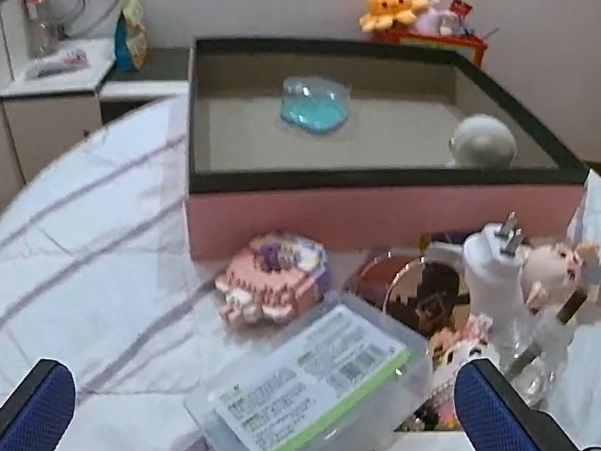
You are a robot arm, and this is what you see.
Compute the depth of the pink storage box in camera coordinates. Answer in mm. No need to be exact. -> 250
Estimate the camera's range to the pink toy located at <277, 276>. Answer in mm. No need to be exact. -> 230
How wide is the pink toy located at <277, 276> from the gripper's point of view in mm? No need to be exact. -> 61
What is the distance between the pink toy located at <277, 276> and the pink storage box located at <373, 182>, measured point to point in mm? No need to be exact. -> 76
